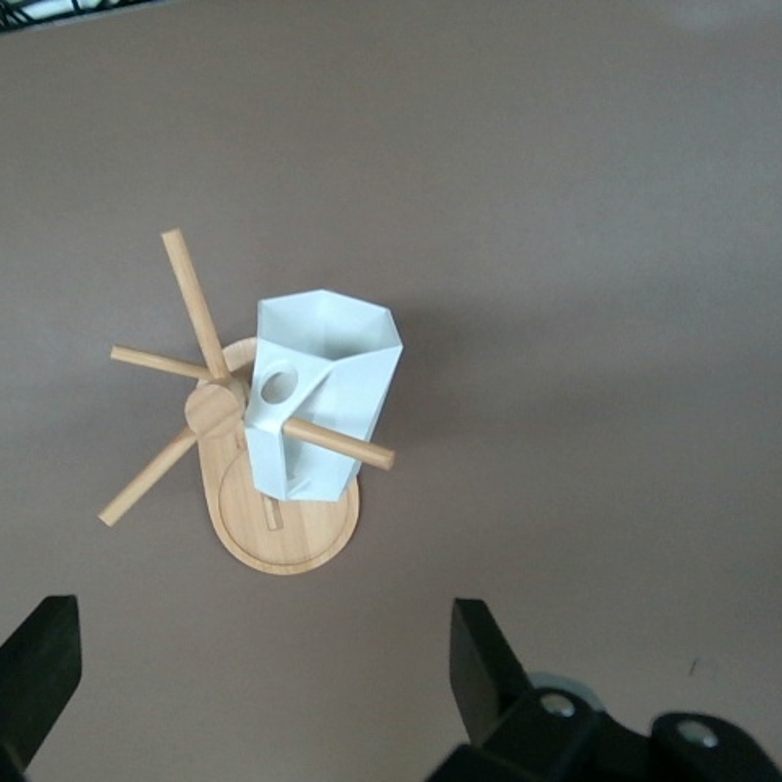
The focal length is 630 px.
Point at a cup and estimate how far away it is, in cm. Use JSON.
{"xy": [331, 378], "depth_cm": 32.2}
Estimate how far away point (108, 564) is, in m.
0.592
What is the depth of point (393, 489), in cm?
58.2
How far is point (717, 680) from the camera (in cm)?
59.7
